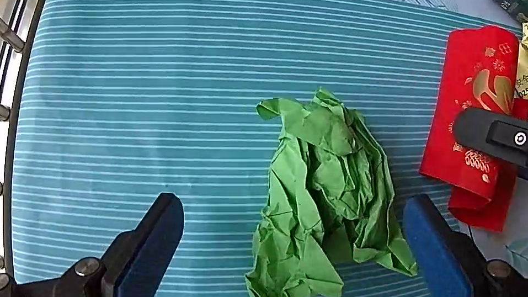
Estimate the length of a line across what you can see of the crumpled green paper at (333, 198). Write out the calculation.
Real size: about 5.3 cm
Opposite edges: (260, 218), (392, 182)
Size in pixels = sqrt((392 - 260)^2 + (218 - 182)^2) = 137 px
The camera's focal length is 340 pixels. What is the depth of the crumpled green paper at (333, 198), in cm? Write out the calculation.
Distance = focal length * real size / size in pixels = 340 * 5.3 / 137 = 13.2 cm
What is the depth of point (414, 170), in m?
0.17
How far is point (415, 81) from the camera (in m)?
0.18
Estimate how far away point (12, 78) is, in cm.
42.2
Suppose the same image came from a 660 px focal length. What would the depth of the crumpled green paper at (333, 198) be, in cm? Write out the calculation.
Distance = focal length * real size / size in pixels = 660 * 5.3 / 137 = 25.5 cm
